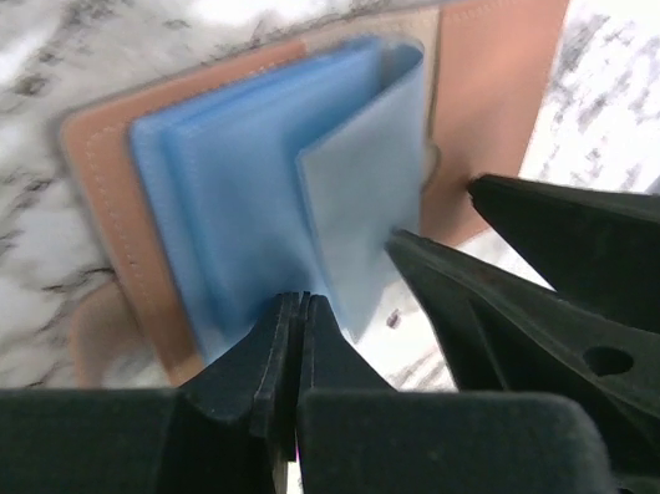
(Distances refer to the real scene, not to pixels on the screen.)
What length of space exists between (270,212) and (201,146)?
28mm

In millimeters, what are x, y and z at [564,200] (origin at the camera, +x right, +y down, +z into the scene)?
(75, -15, 157)

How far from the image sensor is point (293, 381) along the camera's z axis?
0.291 feet

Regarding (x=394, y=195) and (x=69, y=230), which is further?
(x=394, y=195)

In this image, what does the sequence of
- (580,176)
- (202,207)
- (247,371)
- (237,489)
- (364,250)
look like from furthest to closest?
(580,176) > (364,250) > (202,207) > (247,371) > (237,489)

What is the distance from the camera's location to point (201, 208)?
11.0cm

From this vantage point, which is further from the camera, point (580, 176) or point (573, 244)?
point (580, 176)

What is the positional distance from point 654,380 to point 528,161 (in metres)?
0.159

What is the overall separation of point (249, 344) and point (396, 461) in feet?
0.239

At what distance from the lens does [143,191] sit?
103 mm

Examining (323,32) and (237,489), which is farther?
(323,32)

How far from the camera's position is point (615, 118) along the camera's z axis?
0.289m

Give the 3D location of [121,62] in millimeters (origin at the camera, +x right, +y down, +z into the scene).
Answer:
(-41, -36, 95)

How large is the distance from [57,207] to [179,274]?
32 millimetres

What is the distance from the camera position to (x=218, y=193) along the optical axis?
0.111 m

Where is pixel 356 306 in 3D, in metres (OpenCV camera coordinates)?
(0.009, 0.021, 0.173)

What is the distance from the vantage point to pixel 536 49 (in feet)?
0.541

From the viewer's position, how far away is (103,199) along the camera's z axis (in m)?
0.099

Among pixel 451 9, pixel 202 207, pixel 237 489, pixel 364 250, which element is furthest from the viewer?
pixel 364 250

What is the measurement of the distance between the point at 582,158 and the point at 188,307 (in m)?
0.249

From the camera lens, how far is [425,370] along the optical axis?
271 millimetres

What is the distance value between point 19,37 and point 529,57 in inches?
5.93

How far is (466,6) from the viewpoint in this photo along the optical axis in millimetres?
137
